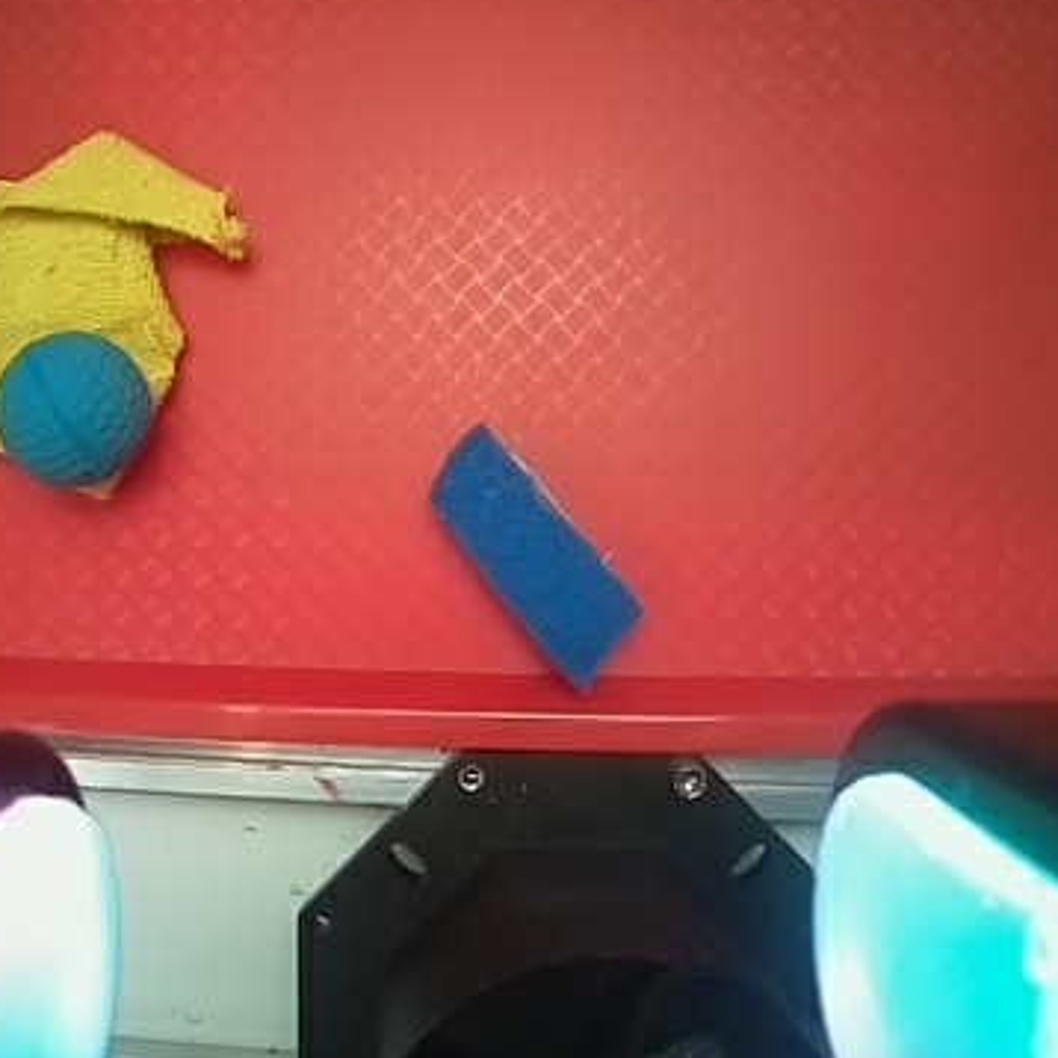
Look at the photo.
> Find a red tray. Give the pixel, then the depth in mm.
(864, 72), 291 millimeters
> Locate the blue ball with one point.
(72, 409)
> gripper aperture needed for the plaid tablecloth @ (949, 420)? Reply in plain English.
This image doesn't seem to have a plaid tablecloth in it.
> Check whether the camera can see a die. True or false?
False
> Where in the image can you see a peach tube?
I can't tell, because I don't see any peach tube.
